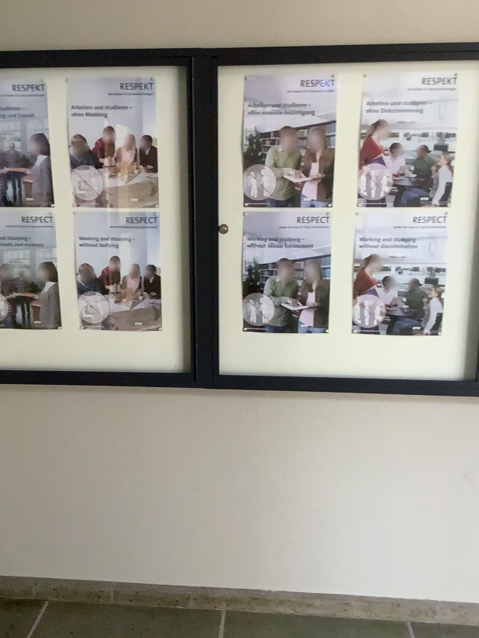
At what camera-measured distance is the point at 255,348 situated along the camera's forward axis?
2269mm

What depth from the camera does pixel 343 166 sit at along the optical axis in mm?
2098

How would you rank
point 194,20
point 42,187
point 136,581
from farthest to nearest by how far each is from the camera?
point 136,581, point 42,187, point 194,20

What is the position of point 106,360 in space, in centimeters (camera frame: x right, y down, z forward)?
(-48, 15, 233)

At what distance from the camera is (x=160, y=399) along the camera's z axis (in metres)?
2.34

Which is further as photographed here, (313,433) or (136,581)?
(136,581)

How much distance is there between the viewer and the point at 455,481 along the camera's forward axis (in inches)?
91.7

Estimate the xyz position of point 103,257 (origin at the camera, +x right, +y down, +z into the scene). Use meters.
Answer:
(-0.47, -0.22, 2.23)

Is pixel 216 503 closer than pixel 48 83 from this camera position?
No

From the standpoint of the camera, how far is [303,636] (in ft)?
7.58

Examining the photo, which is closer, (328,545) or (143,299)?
(143,299)

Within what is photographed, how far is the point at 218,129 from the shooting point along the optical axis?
2104mm

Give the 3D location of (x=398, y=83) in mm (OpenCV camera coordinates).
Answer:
(503, -746, 2034)

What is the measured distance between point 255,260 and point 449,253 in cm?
64

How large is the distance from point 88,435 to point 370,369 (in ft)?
3.46

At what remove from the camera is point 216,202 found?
2157 mm

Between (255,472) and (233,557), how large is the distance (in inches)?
13.9

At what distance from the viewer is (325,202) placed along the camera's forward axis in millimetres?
2133

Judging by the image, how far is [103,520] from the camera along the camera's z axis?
2.46 m

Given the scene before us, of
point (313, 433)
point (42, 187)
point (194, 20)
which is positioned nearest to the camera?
point (194, 20)

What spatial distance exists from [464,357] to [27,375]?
154cm

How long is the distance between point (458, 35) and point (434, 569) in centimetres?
185

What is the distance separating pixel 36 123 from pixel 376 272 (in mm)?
1251
